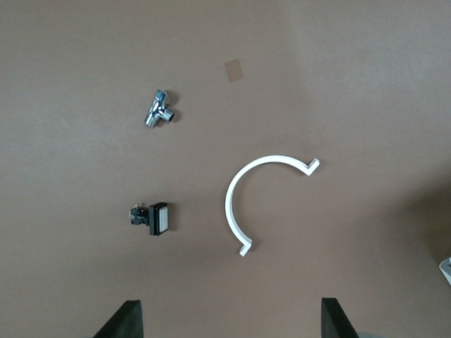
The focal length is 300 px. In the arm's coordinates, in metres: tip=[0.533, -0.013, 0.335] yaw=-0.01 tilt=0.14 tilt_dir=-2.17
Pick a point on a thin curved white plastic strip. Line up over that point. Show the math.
Thin curved white plastic strip: pixel (305, 168)
Going straight down, the gripper lands at: (262, 185)
Offset right in the image ≈ 0.067 m
Offset up in the image ≈ 0.031 m
Image right, in the arm's axes = (cos(yaw), sin(yaw)) = (cos(-0.01), sin(-0.01)) = (1.000, -0.010)
Image up, in the arm's axes = (-sin(yaw), cos(yaw)) = (0.010, 1.000)
Move = offset right × image right + offset up × image up = 0.067 × (1.000, -0.010) + 0.031 × (0.010, 1.000) = (0.067, 0.030) m
Target = tip + move = (0.533, -0.013) + (0.067, 0.030) = (0.600, 0.017) m
Distance to move = √(0.067² + 0.030²) = 0.073 m
Lined up before the move (within 0.02 m)? 0.073 ≥ 0.02, so no
